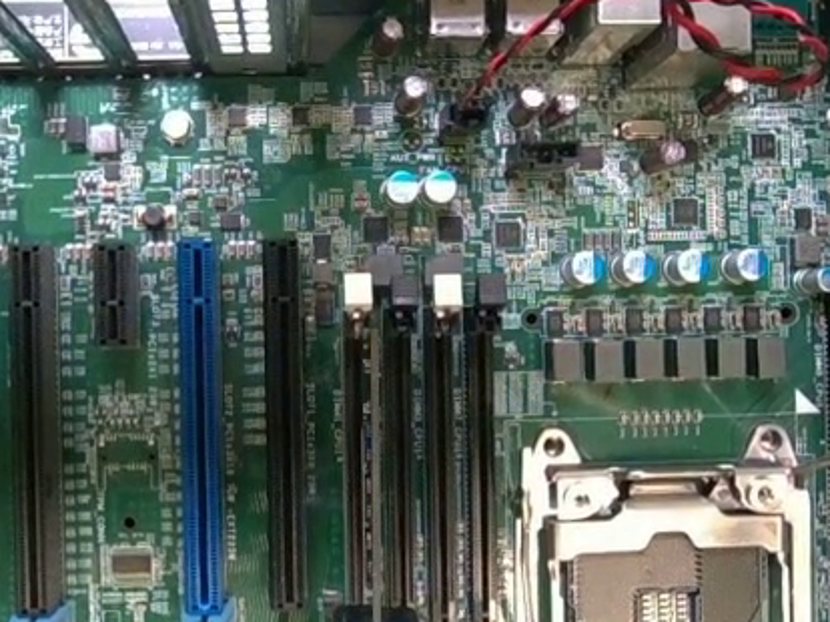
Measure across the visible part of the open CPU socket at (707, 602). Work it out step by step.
Real size: about 7.6 cm
Endpoints: (520, 606), (811, 600)
Size in pixels = sqrt((811 - 520)^2 + (606 - 600)^2) = 291 px
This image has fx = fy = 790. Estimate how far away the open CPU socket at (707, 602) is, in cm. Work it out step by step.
Distance = focal length * real size / size in pixels = 790 * 7.6 / 291 = 20.6 cm
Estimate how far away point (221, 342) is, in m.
0.197
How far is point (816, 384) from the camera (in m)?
0.201
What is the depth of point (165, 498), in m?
0.198
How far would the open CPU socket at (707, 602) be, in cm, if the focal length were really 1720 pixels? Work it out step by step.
Distance = focal length * real size / size in pixels = 1720 * 7.6 / 291 = 44.9 cm
